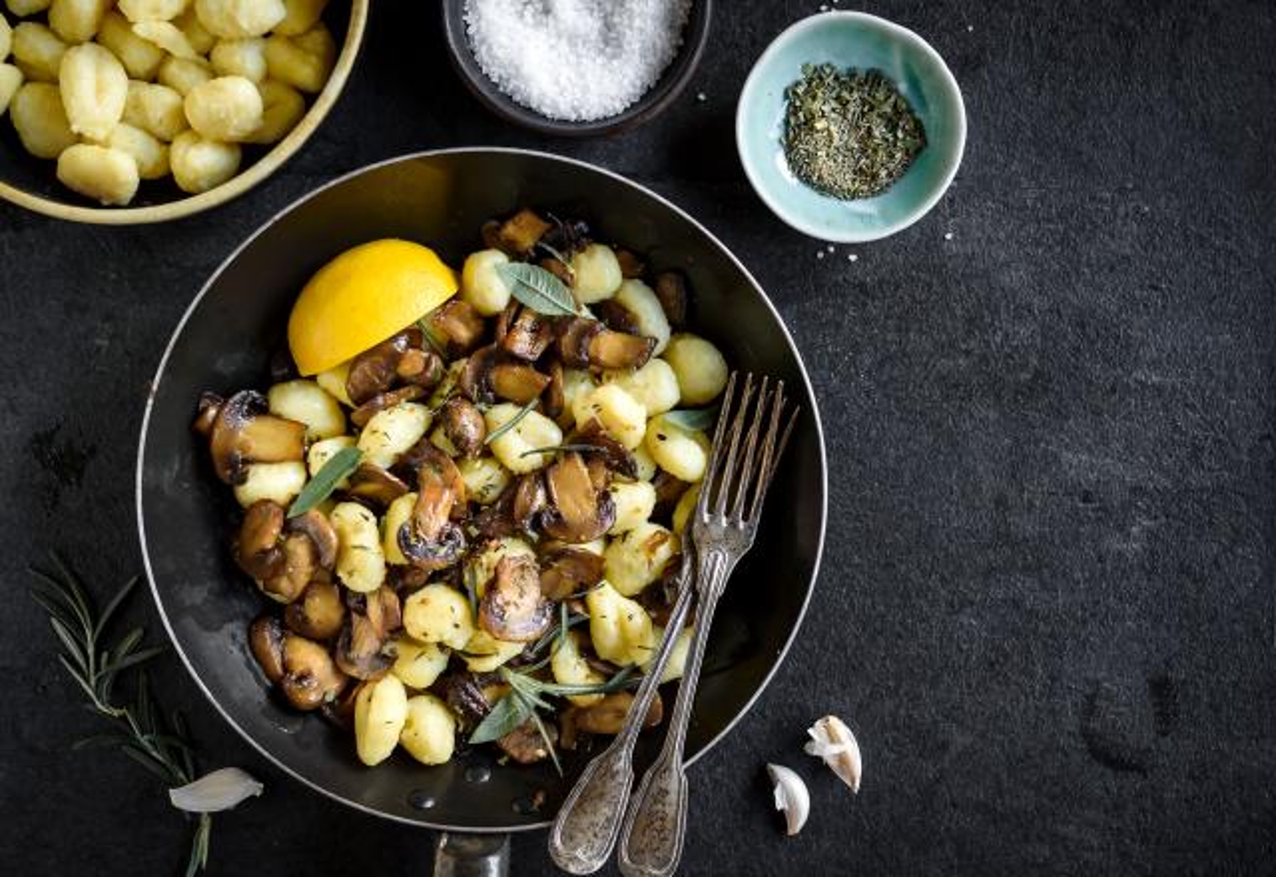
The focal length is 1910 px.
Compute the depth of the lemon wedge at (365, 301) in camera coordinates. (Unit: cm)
Approx. 69.4 centimeters

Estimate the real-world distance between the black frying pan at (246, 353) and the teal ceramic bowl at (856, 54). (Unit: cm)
Approx. 26.9 centimeters

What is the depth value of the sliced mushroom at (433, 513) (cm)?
Approx. 69.1 centimeters

